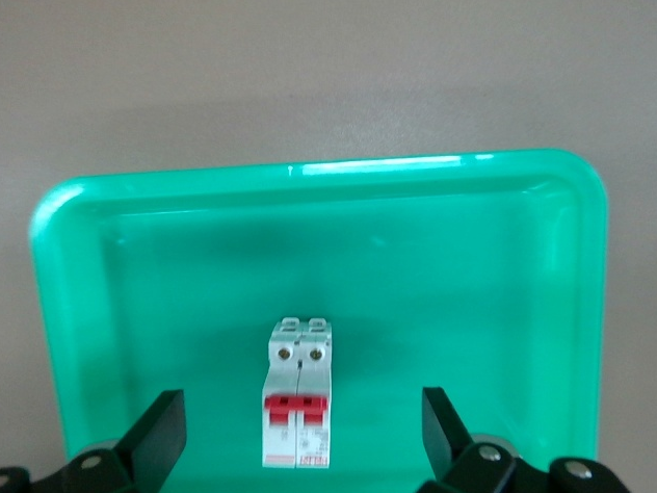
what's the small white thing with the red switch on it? it's a circuit breaker.
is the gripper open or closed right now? the gripper is open, with its two fingers spread apart.
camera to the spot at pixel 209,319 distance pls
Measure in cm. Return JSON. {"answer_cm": 26.5}
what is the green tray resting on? a plain grey surface
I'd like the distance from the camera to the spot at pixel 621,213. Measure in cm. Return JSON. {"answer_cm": 25.5}
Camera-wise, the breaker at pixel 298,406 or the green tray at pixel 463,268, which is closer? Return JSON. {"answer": "breaker"}
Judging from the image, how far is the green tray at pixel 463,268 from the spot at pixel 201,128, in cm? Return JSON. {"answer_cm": 18.7}
